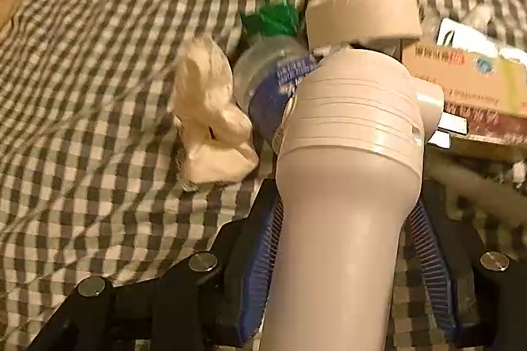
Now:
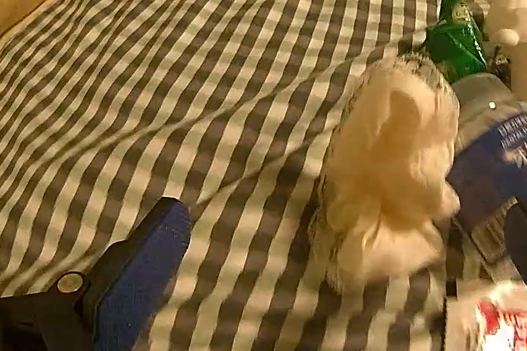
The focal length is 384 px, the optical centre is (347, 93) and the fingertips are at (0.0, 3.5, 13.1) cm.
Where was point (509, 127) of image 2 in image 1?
[285, 70]
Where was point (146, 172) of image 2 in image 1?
[78, 143]
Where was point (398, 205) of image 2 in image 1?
[215, 133]
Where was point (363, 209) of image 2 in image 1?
[192, 139]
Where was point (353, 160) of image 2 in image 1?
[180, 106]
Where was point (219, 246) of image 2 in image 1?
[121, 179]
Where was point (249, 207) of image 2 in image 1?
[137, 151]
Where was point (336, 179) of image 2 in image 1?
[179, 122]
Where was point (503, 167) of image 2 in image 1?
[279, 98]
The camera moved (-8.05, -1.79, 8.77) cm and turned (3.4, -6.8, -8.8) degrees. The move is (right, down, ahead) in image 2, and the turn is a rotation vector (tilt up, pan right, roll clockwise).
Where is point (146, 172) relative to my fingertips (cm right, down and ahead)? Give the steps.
In image 1: (78, 143)
Lens distortion: too large to triangulate
Depth: about 18.3 cm
Right of the camera: about -10.8 cm
Down from the camera: about 4.3 cm
From the fingertips = (right, down, depth) - fingertips = (-10.8, 4.3, 18.3) - (0.0, 3.5, 13.1) = (-10.8, 0.8, 5.2) cm
Between the fingers? no
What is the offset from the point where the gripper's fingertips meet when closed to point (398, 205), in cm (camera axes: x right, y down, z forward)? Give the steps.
In image 1: (215, 133)
Lens distortion: too large to triangulate
Depth: about 14.6 cm
Right of the camera: about 2.0 cm
Down from the camera: about 4.5 cm
From the fingertips = (right, down, depth) - fingertips = (2.0, 4.5, 14.6) - (0.0, 3.5, 13.1) = (2.0, 1.0, 1.5) cm
Between the fingers? maybe
